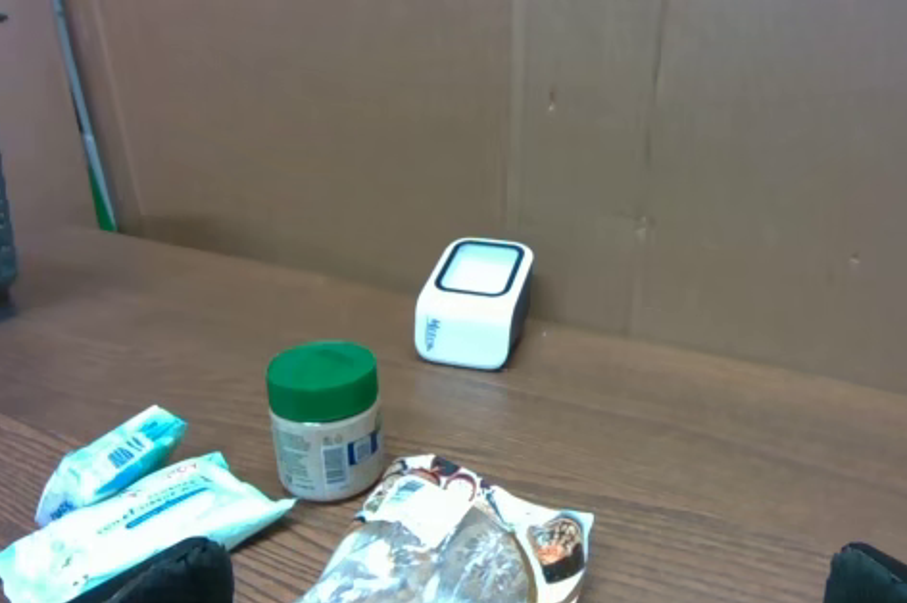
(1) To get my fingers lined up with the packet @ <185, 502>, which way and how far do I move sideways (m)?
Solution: left 0.194 m
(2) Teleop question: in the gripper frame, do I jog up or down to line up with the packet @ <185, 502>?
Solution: down
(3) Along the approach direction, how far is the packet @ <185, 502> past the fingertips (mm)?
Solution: about 203 mm
